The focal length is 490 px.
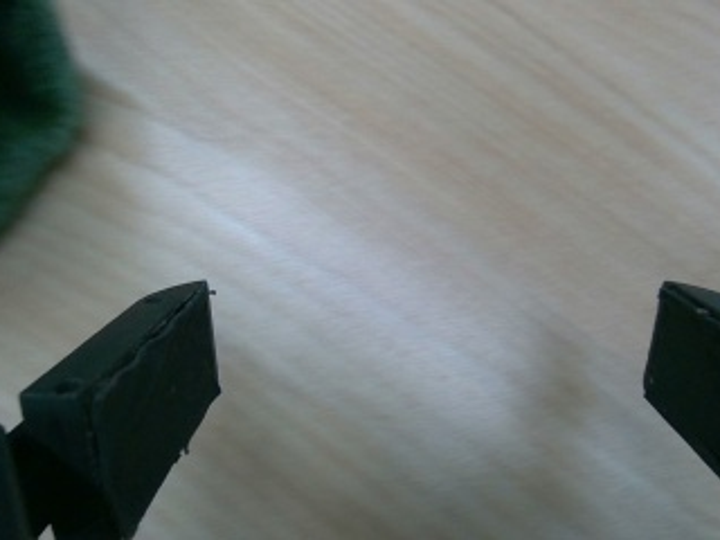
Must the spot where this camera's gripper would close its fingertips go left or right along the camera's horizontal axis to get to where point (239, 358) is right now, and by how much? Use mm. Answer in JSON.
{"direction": "left", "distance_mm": 44}

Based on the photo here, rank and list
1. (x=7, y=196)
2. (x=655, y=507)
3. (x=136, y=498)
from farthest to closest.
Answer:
1. (x=7, y=196)
2. (x=655, y=507)
3. (x=136, y=498)

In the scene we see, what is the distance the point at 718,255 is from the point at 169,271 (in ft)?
0.466

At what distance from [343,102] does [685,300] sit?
9.7cm

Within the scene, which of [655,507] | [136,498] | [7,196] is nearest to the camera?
[136,498]

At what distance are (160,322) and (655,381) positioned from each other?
0.086 m

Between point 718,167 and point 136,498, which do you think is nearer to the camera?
point 136,498

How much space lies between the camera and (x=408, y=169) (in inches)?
5.13

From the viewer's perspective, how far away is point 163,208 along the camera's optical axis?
5.03 inches

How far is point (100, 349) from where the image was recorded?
67mm

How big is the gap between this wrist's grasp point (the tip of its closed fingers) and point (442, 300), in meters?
0.010

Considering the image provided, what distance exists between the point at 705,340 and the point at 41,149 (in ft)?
0.507

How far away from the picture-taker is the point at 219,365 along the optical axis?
116 millimetres

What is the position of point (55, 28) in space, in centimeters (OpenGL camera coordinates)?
(-8.5, 6.8, -14.1)

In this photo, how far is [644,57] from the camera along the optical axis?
0.460 feet

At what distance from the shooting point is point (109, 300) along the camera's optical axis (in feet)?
0.396

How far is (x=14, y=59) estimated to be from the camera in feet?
0.443

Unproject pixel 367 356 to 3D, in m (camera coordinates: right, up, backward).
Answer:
(0.002, -0.021, -0.117)

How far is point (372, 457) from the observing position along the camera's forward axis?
11.0cm

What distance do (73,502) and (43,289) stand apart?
0.256 feet

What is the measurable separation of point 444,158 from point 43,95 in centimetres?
10.9

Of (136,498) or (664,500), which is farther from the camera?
(664,500)

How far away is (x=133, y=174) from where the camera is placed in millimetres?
131

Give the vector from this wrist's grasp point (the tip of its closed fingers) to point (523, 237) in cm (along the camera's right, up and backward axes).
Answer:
(2.7, 1.5, -1.3)

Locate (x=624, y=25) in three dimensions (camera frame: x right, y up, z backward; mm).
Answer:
(80, 74, -143)

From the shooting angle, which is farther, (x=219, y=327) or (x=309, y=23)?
(x=309, y=23)

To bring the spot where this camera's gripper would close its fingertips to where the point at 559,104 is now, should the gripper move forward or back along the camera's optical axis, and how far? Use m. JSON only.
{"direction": "forward", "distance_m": 0.024}
